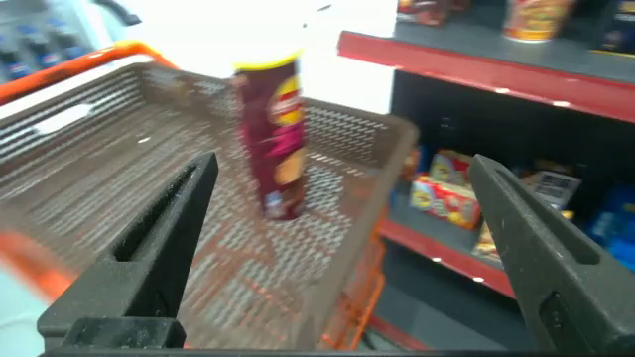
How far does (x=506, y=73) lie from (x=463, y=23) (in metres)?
0.14

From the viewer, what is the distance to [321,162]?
1.528 feet

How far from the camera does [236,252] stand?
14.01 inches

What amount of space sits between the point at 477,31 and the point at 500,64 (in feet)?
0.31

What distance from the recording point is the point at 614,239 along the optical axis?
586 millimetres

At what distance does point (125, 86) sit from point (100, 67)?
0.05 metres

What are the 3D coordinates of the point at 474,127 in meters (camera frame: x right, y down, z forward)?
(0.345, -0.124, 0.700)

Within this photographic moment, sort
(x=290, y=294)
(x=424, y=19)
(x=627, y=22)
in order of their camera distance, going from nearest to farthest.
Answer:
(x=290, y=294), (x=627, y=22), (x=424, y=19)

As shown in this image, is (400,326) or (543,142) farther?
(400,326)

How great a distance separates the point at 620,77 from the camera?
0.40 m

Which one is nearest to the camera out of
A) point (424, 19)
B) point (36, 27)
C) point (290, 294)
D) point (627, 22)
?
point (290, 294)

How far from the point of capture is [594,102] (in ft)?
1.35

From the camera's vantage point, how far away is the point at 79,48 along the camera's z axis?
1.48 meters

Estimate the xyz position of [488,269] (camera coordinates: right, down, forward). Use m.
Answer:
(0.346, 0.170, 0.646)

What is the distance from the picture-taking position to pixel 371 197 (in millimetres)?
297

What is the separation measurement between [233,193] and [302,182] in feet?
0.36

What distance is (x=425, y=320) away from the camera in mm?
836

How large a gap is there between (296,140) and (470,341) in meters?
0.76

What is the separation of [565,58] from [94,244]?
64.7cm

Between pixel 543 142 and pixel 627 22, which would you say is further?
pixel 543 142

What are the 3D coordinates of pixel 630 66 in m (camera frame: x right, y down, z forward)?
(0.413, -0.155, 0.421)

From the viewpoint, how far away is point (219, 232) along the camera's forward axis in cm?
37.6

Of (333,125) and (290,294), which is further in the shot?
(333,125)
